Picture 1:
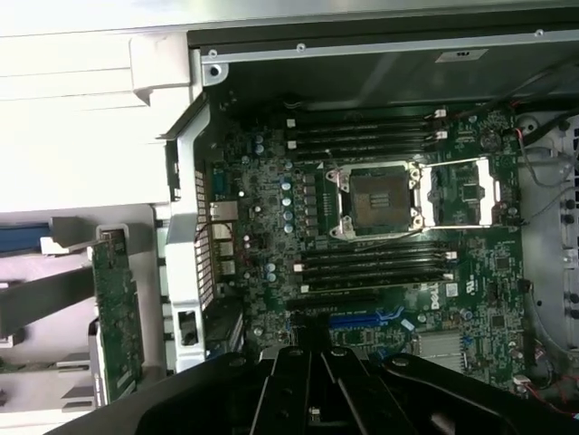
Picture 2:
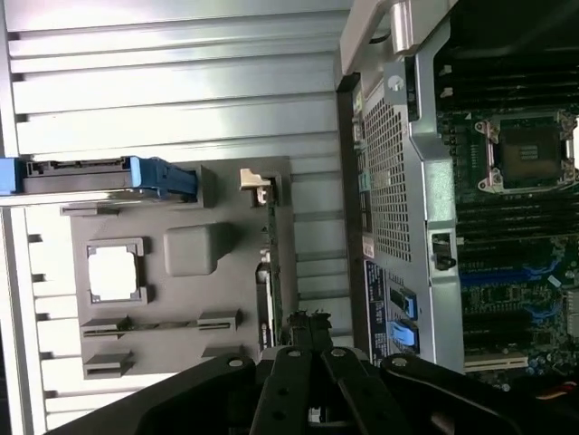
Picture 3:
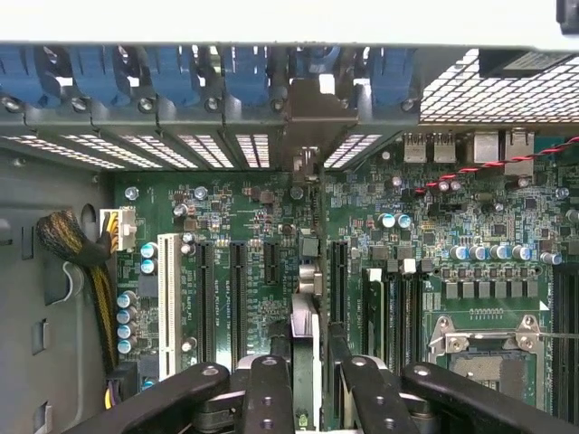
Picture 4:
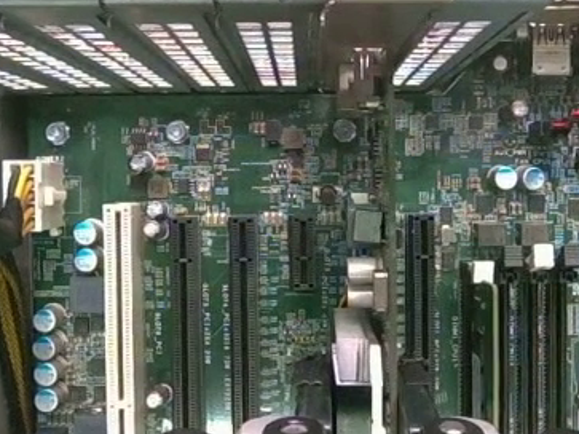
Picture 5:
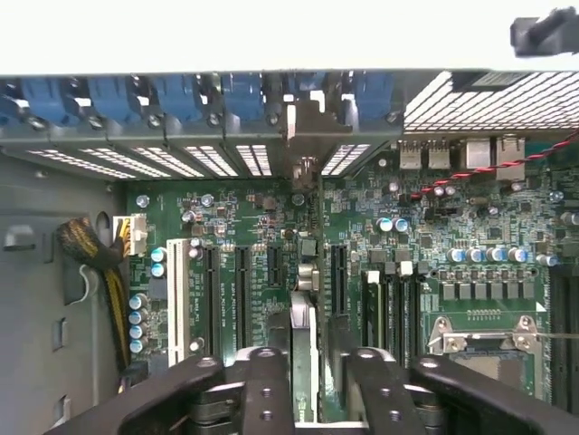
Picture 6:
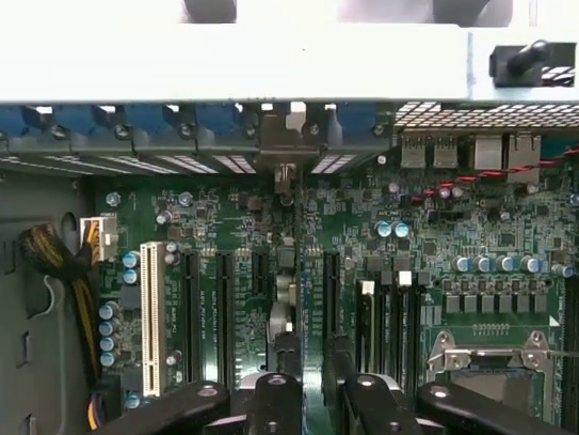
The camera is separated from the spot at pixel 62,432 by 217 mm.
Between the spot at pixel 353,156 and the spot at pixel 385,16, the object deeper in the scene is the spot at pixel 385,16.
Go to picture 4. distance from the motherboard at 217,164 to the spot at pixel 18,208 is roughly 67 mm
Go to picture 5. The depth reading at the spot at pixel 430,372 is 95 mm.
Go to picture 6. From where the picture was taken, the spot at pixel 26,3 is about 256 mm away.
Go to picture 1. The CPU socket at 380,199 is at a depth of 352 mm.
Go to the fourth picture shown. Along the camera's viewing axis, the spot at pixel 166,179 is 223 mm out.
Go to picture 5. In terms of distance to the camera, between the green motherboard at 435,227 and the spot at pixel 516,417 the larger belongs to the green motherboard at 435,227.
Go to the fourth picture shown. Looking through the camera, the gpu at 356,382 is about 135 mm away.
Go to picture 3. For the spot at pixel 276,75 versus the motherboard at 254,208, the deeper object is the motherboard at 254,208.
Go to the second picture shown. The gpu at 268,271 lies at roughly 283 mm from the camera.
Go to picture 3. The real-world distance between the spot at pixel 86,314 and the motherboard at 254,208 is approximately 111 mm.
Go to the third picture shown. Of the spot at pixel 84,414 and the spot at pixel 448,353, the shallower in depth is the spot at pixel 84,414.
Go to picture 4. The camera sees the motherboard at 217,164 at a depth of 223 mm.
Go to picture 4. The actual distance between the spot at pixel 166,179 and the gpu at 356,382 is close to 115 mm.
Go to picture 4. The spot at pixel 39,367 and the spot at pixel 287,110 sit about 122 mm from each other.
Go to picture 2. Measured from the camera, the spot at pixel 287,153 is 356 mm away.
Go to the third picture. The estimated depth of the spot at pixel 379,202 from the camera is 223 mm.
